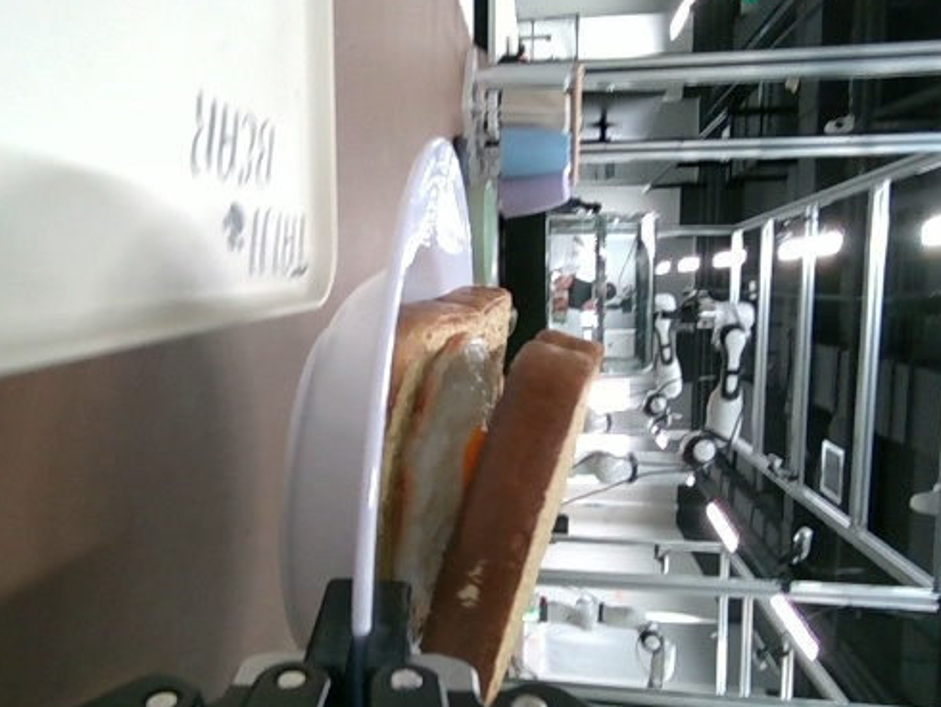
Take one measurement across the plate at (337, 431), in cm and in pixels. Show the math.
Physical size ≈ 14.0 cm
Edges: (296, 636), (441, 140)
Size in pixels = sqrt((441 - 296)^2 + (636 - 140)^2) = 517 px
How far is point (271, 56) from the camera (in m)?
0.337
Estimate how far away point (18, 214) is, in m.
0.176
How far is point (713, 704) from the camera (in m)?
1.379
